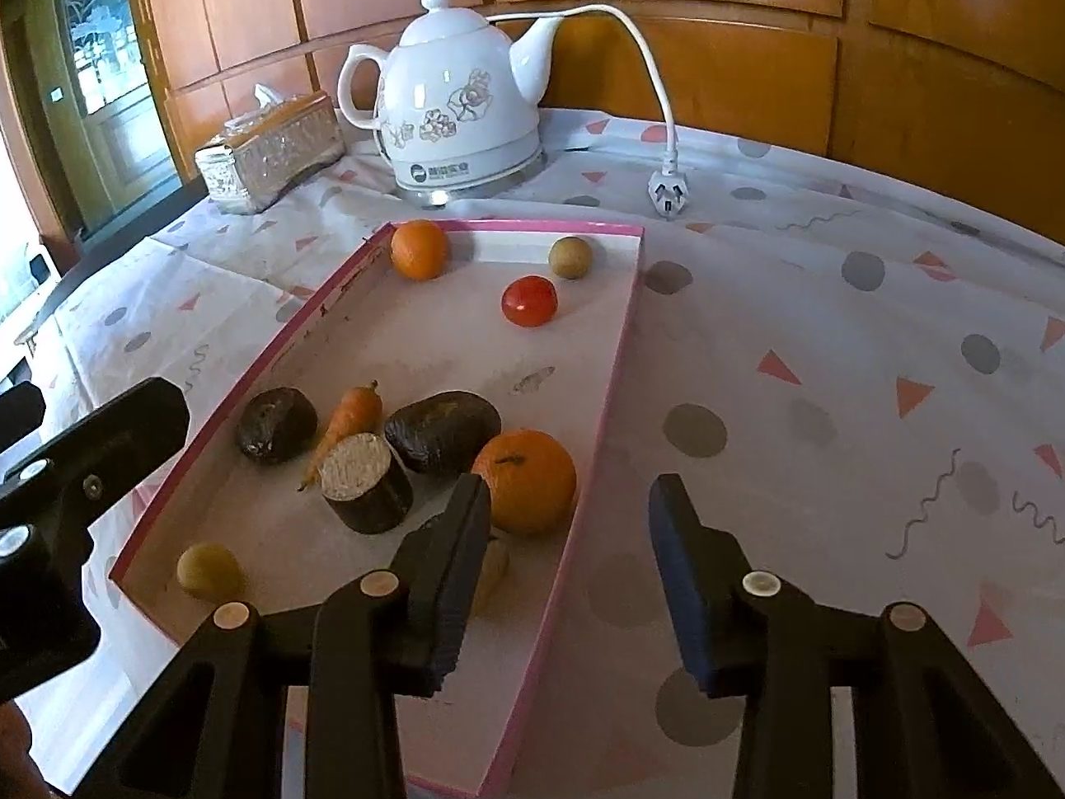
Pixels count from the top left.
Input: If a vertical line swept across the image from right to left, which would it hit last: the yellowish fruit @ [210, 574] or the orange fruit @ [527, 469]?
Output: the yellowish fruit
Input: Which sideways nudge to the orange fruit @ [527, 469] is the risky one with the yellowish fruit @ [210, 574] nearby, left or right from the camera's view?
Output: left
